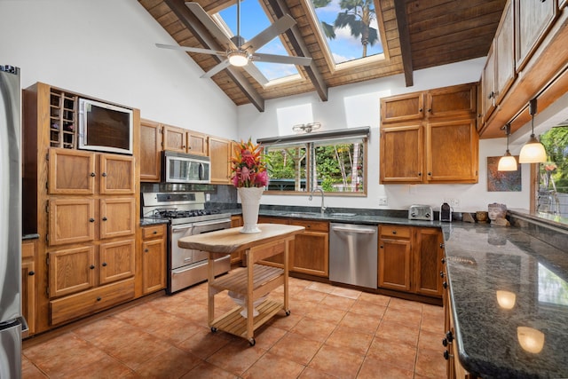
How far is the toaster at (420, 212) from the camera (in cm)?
338.3
